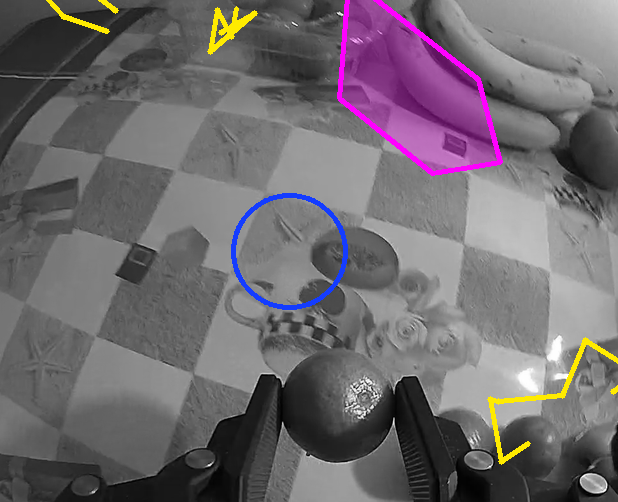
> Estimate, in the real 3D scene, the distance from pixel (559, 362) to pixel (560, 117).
26.3 centimeters.
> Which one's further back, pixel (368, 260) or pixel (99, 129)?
Pixel (99, 129).
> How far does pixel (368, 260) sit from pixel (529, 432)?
13.4 centimeters.
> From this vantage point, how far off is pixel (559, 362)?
20.1 centimeters.
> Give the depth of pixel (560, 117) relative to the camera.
32.4 centimeters.
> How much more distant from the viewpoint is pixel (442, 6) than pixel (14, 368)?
7.0 centimeters.
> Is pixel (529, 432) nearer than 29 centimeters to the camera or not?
Yes.
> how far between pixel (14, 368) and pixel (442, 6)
40.1 centimeters.
